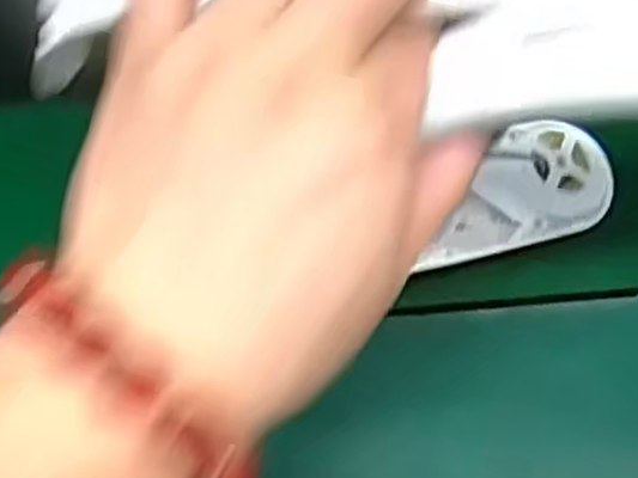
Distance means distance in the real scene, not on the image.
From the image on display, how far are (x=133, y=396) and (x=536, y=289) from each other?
0.241 m

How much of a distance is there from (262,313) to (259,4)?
72mm

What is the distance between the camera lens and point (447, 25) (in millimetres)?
267

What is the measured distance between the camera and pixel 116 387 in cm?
19.4

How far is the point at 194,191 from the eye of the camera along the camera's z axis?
8.11 inches

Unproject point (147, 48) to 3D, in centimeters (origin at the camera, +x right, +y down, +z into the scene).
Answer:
(-4.2, -4.7, 22.4)

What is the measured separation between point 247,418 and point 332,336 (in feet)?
0.090

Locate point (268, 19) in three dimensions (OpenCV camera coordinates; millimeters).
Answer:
(-12, -51, 210)

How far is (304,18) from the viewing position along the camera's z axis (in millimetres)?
209

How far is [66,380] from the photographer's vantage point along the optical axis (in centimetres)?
19.4

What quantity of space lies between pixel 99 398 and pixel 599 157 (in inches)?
10.52

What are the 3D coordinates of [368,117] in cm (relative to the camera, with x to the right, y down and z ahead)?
(1.1, -2.8, 20.6)

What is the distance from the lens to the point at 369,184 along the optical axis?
206 millimetres

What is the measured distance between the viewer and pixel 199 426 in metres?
0.199

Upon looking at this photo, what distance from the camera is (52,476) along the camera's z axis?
0.190m

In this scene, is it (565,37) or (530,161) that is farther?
(530,161)

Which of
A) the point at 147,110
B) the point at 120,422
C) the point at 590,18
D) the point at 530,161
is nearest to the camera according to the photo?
the point at 120,422

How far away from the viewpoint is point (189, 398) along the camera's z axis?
199 mm

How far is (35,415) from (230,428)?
0.138 feet

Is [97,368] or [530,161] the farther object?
[530,161]

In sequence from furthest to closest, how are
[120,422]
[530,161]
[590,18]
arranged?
[530,161] > [590,18] > [120,422]

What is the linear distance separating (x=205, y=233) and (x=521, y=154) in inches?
8.23

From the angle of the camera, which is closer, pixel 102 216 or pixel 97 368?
pixel 97 368
